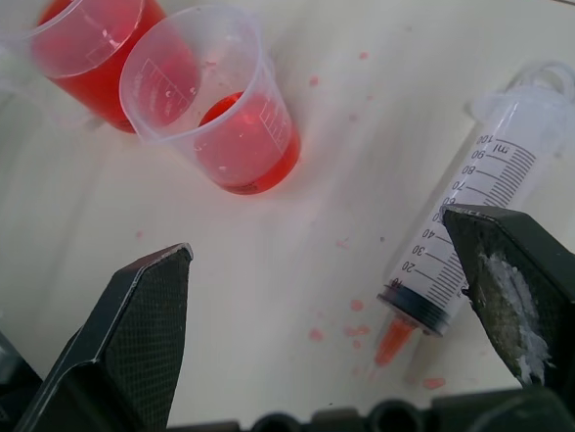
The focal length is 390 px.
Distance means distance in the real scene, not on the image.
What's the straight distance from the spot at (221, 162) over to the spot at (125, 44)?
~9.4 cm
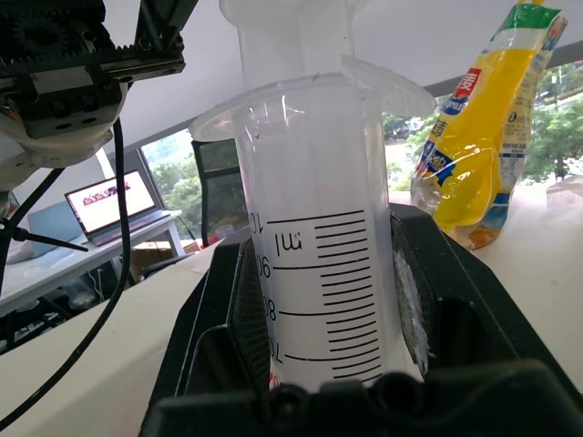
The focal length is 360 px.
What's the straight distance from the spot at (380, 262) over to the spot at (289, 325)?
~2.5 cm
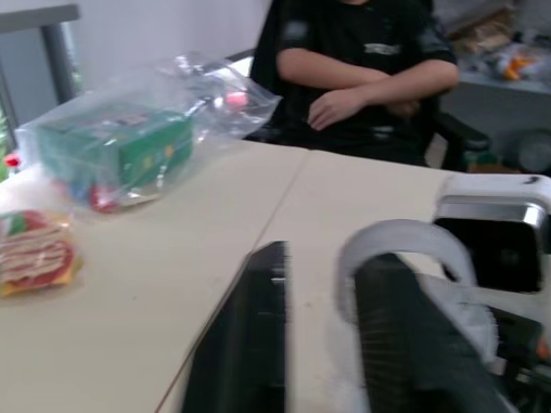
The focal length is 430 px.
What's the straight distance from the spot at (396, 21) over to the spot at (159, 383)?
~101.9 cm
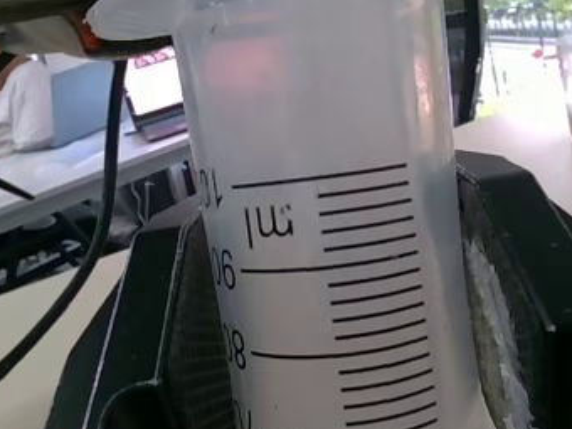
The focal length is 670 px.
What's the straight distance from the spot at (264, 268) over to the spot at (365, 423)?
~2.2 cm
